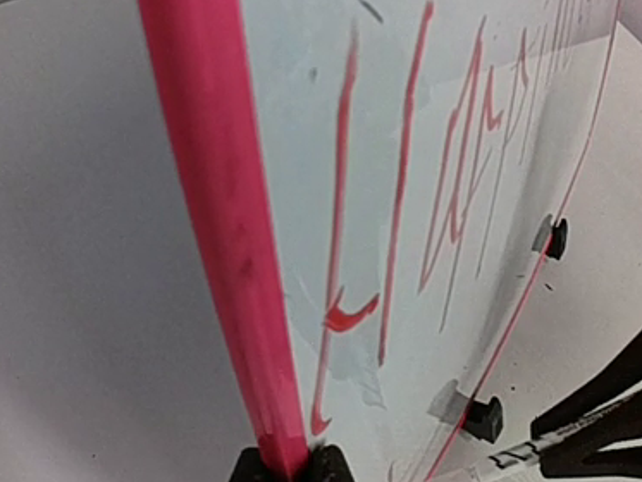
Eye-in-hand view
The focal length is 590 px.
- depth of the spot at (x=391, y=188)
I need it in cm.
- Maybe 7.6 cm.
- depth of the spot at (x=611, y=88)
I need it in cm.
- Maybe 58.6 cm.
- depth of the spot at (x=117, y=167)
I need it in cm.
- Maybe 33.4 cm.
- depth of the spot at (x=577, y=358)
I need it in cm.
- Maybe 37.6 cm.
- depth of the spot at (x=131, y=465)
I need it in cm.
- Maybe 25.7 cm.
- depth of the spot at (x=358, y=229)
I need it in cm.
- Maybe 7.1 cm.
